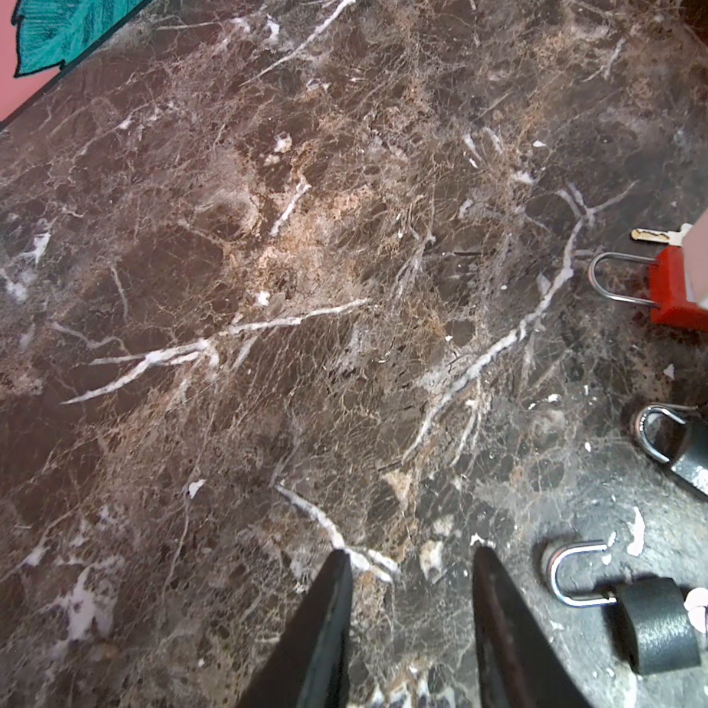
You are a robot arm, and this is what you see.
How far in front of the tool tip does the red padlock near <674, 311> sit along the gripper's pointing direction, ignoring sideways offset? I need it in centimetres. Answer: To be level with the red padlock near <674, 311>, the gripper must still advance 14.1 centimetres.
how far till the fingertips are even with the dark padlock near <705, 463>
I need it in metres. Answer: Along the gripper's pointing direction, the dark padlock near <705, 463> lies ahead of the fingertips by 0.088 metres.
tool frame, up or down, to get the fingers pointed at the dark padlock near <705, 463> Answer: To aim directly at the dark padlock near <705, 463>, the end effector must shift, in its own frame, down.
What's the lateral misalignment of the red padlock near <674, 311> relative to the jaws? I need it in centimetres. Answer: The lateral shift required before the jaws line up with the red padlock near <674, 311> is 15.1 centimetres to the right.
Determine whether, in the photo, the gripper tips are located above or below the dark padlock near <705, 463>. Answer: In the photo, the gripper tips are below the dark padlock near <705, 463>.
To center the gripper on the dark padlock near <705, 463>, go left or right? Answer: In the photo, the dark padlock near <705, 463> is found to the right of the gripper.
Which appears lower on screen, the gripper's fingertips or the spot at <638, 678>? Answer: The spot at <638, 678> is lower in the frame.
